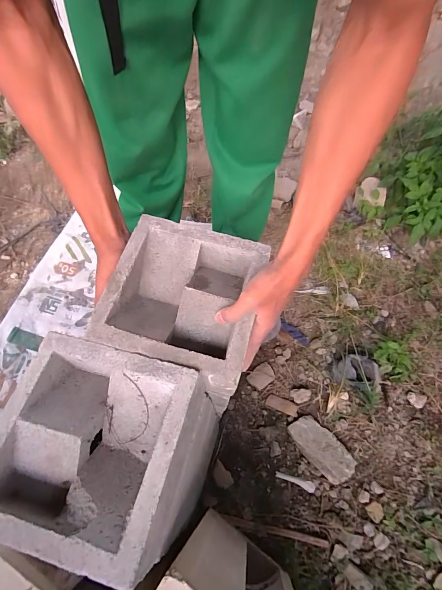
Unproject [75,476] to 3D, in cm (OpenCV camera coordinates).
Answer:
(-15.6, 19.5, 34.2)

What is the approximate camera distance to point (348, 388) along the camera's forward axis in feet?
2.64

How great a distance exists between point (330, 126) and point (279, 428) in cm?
67.0

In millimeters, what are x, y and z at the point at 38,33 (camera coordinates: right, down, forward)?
(-171, -245, 299)

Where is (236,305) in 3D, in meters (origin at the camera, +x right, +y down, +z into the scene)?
(0.019, 0.013, 0.387)

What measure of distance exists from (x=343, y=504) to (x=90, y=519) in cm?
60.3

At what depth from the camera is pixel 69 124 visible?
0.35 m

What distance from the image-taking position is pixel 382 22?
10.30 inches

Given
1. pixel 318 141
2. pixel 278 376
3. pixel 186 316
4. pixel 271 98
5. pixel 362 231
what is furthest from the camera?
pixel 362 231

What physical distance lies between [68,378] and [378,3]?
1.615ft

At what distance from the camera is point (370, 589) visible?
0.61 metres

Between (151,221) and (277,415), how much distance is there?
1.920 feet

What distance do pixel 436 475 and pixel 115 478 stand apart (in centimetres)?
70.8

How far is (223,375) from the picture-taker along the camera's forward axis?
1.223 feet

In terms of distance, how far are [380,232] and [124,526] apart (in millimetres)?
1027

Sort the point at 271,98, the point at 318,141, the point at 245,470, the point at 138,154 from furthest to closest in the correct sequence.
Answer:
the point at 245,470 > the point at 138,154 > the point at 271,98 > the point at 318,141

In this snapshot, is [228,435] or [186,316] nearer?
[186,316]

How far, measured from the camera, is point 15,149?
1.22 m

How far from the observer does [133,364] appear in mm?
367

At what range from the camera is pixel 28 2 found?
0.28 metres

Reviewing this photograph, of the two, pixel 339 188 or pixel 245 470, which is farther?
pixel 245 470

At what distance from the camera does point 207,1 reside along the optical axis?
420 mm

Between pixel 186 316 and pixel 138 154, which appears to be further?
pixel 138 154
